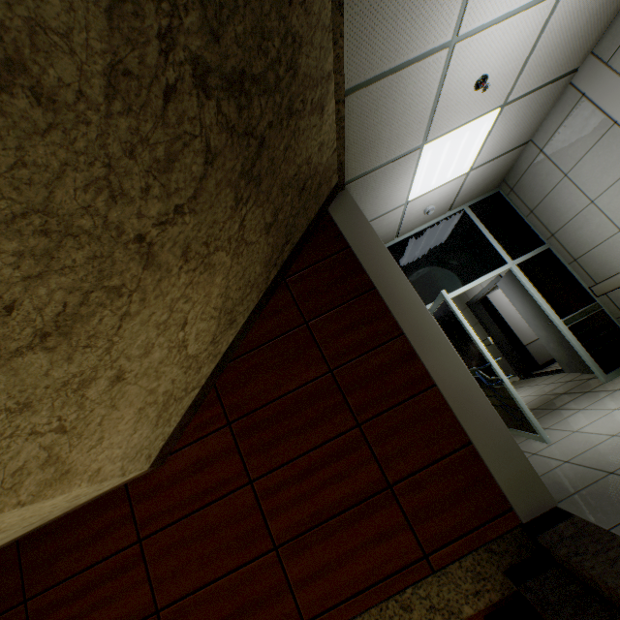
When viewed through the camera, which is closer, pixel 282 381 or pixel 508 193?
pixel 282 381

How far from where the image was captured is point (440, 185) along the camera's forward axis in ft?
14.2

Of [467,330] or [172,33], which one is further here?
[467,330]

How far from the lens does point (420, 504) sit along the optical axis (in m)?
2.37

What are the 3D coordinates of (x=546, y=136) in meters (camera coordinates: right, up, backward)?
(3.16, 2.32, -4.14)

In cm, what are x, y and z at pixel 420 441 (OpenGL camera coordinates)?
(90, -106, -250)

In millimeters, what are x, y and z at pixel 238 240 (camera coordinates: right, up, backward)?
(-472, 459, -2055)

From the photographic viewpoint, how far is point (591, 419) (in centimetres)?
333

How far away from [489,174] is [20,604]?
23.2 feet

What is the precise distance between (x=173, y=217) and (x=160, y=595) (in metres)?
2.83

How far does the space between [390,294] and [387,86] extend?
1.70 meters

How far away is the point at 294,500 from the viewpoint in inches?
97.5

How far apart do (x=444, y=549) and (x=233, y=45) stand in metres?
3.31

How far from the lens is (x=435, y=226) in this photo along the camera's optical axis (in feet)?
17.2

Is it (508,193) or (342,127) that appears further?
(508,193)

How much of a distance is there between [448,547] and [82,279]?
9.41ft

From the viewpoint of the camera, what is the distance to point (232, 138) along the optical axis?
157 centimetres

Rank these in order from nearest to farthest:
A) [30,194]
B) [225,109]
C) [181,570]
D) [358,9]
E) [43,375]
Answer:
[30,194] → [43,375] → [225,109] → [358,9] → [181,570]

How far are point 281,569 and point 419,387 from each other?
5.79 ft

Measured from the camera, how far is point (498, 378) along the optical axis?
3.61m

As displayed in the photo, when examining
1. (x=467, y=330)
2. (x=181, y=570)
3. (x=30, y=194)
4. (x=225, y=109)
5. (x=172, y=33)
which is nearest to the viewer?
(x=30, y=194)

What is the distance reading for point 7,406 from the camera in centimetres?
120

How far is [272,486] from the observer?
8.28 feet
